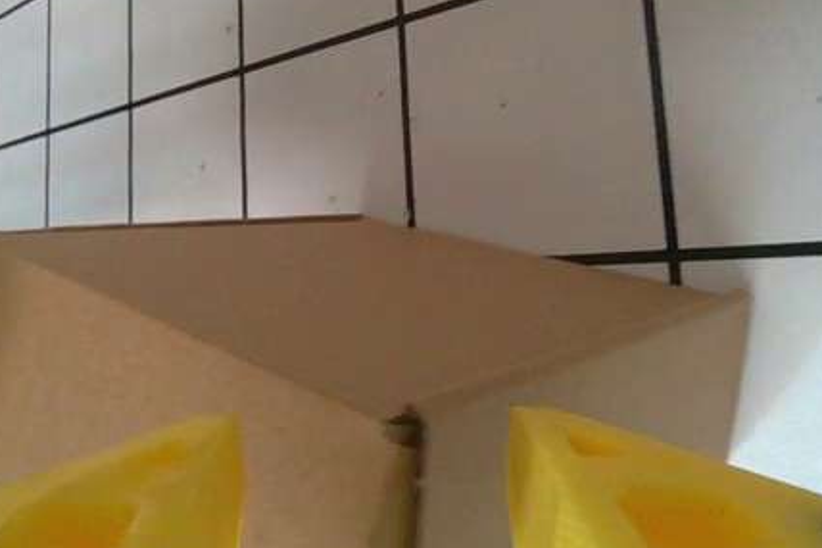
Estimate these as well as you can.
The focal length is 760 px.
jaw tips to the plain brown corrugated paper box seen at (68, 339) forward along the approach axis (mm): 65
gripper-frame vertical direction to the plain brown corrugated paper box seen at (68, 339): down
